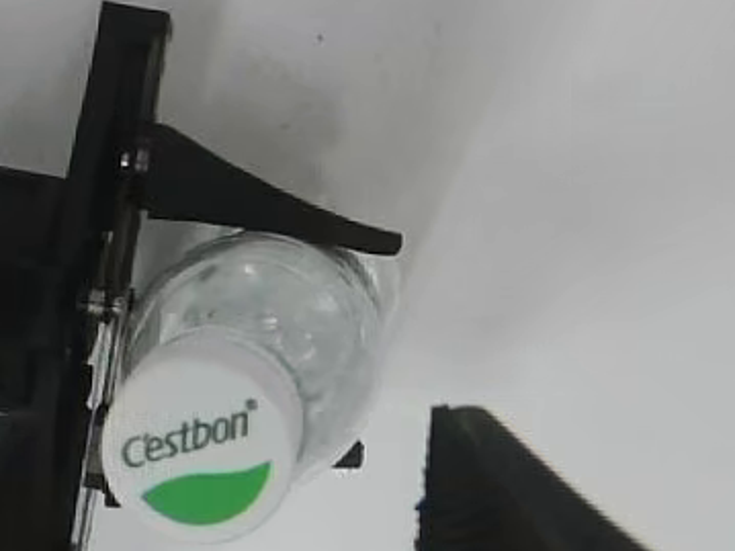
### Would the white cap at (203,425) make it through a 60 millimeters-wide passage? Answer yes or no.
Yes

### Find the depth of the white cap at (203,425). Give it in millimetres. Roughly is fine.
Estimated at 162 millimeters.

